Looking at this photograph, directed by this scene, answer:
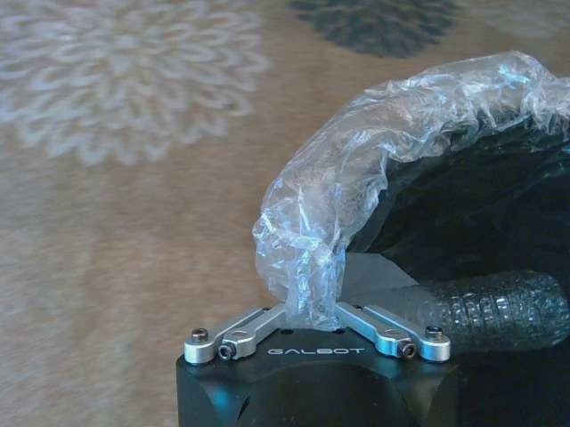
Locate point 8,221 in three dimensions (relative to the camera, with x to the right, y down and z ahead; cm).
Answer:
(-35.5, 0.4, 44.3)

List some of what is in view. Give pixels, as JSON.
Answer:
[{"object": "bottle", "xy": [498, 307]}, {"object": "bag", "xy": [313, 240]}]

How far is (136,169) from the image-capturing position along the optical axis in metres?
0.49

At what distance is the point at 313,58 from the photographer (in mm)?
615

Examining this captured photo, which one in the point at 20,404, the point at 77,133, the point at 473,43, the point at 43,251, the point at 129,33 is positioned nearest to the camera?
the point at 20,404

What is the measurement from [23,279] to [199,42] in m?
0.44

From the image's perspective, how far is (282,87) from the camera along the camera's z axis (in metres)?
0.58

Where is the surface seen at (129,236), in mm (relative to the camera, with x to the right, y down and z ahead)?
(-208, 23, 462)

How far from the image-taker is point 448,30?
0.69 metres

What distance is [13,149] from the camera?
0.47 meters

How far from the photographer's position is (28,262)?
0.43m

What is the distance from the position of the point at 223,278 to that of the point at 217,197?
117mm

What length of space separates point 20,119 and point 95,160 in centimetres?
12.3

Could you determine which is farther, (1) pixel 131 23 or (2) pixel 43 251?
(1) pixel 131 23

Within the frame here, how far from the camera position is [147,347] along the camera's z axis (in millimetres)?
422

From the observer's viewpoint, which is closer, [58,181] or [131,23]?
[58,181]

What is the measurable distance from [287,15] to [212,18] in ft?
0.45

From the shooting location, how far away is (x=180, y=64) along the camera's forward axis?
56.5 centimetres
